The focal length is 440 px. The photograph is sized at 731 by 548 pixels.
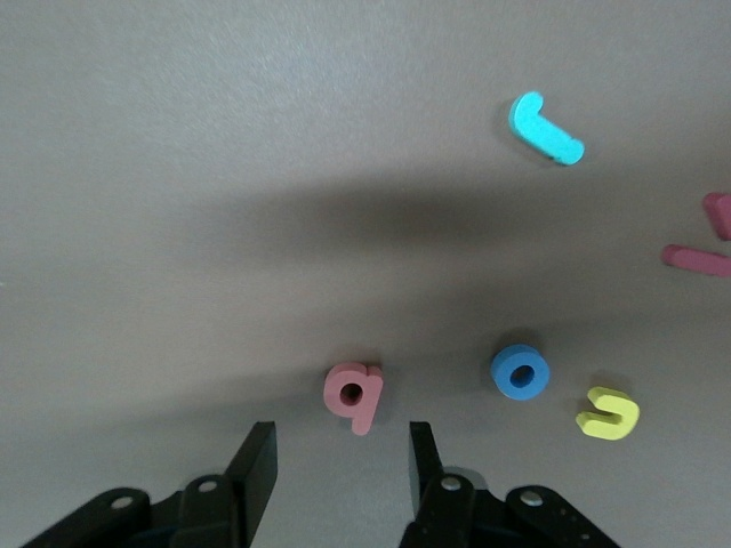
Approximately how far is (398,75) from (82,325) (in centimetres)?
16.9

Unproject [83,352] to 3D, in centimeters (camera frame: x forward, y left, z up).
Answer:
(19.5, 12.7, -3.3)

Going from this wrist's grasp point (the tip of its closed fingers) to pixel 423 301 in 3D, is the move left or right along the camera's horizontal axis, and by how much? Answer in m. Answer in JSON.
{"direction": "right", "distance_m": 0.034}

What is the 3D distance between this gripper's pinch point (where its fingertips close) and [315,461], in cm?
6.2

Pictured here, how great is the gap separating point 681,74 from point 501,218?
86 millimetres

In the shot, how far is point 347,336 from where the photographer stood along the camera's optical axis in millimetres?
198

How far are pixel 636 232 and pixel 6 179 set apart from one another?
258mm

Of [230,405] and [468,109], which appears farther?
[230,405]

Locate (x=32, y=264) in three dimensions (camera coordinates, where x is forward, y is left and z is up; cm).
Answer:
(18.2, 14.0, 0.6)

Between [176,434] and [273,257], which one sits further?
[176,434]

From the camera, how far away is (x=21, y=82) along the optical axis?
0.162 meters

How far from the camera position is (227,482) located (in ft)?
0.385

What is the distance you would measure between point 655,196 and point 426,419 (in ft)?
0.460

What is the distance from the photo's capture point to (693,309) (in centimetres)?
20.0

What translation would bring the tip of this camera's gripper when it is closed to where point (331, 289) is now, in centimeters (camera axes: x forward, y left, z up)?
(2.6, 0.6, 5.8)

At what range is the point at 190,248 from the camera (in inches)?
7.20

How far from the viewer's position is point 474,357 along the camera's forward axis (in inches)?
8.00

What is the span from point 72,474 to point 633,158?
29.3 centimetres

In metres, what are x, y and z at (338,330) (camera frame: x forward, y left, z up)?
(0.196, 0.013, -0.023)

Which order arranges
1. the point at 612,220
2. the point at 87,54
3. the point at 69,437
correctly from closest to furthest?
the point at 87,54 < the point at 612,220 < the point at 69,437

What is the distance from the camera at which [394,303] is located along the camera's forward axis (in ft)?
0.636

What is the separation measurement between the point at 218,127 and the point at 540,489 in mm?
161

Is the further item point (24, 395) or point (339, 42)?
point (24, 395)

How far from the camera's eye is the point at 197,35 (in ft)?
0.524

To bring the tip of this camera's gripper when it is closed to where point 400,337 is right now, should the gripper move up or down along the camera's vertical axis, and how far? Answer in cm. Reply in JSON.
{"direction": "up", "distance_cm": 3.6}

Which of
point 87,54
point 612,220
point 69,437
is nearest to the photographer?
point 87,54

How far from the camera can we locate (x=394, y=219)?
18.3cm
